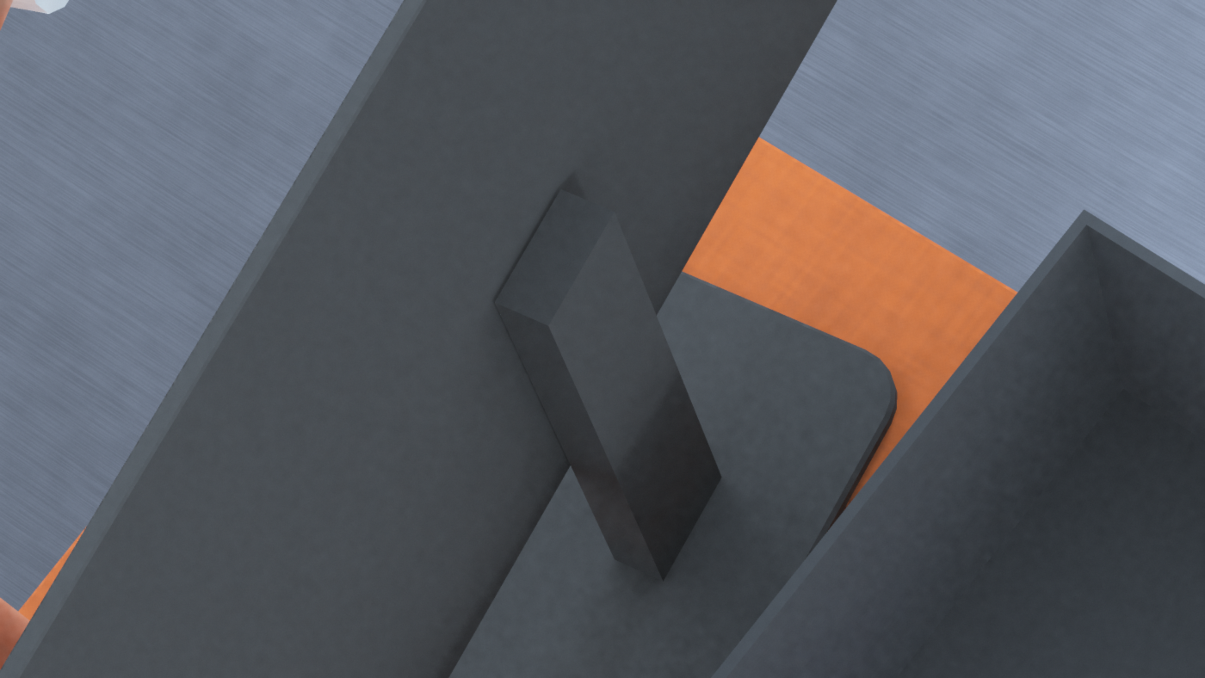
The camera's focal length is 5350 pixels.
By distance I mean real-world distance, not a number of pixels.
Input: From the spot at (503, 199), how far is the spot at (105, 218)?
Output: It's about 1.26 metres.
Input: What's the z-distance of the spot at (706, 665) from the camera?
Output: 2.34 metres, roughly.
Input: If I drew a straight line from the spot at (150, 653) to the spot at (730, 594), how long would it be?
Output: About 0.44 metres apart.
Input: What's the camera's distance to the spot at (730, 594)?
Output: Maybe 2.35 metres.
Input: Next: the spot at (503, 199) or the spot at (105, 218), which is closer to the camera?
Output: Looks like the spot at (503, 199).
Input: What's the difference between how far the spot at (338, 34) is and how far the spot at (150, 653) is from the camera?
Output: It's 1.39 metres deeper.
